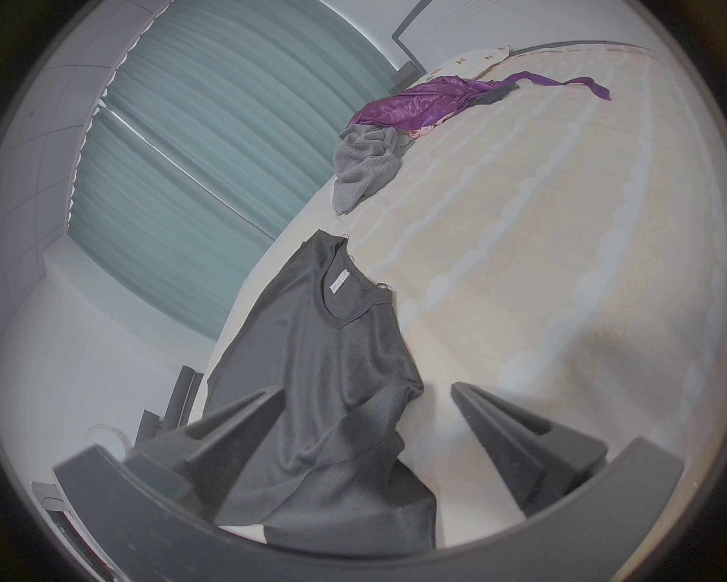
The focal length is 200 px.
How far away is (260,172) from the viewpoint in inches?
50.20

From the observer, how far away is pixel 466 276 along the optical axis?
12.5 cm

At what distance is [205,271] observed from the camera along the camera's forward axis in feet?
5.319

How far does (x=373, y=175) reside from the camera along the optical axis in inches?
12.11

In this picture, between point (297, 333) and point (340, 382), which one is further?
point (297, 333)

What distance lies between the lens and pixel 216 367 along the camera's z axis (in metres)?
0.491

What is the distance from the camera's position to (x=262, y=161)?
1230 millimetres

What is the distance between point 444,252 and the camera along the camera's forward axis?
15.1 centimetres

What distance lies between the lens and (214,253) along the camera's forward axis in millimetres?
1546

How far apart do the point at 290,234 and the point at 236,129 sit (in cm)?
116.3

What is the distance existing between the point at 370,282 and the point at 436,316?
7.7cm

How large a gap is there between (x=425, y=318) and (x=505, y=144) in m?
0.223

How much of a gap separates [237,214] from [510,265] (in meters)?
1.854

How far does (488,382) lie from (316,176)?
5.560 ft

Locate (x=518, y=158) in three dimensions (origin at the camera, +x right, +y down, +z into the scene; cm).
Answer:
(15.2, -13.0, 13.8)

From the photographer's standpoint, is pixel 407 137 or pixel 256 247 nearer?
pixel 407 137

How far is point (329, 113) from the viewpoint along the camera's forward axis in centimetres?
114.3

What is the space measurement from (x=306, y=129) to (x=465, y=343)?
1.703 meters

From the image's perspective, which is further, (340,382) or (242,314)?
(242,314)

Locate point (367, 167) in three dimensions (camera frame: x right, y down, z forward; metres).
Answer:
(0.007, -0.216, 0.309)

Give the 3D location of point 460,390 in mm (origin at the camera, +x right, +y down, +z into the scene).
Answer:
(46, 47, 82)

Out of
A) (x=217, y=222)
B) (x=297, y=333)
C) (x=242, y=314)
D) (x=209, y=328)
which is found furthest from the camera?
(x=209, y=328)

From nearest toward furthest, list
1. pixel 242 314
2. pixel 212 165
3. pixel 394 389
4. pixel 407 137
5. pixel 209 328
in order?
pixel 394 389 < pixel 407 137 < pixel 242 314 < pixel 212 165 < pixel 209 328
